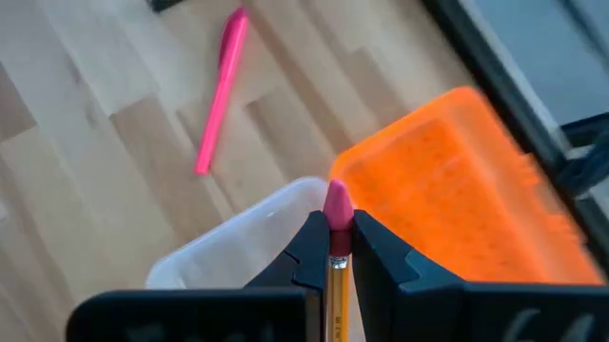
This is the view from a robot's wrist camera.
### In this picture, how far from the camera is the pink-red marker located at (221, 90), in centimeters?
24.0 centimeters

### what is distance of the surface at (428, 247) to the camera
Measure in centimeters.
24.8 centimeters

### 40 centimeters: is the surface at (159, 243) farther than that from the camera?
no

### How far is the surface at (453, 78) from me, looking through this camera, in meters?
0.273 meters

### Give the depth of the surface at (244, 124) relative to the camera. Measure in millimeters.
246 millimeters

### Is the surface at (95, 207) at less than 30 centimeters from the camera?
yes

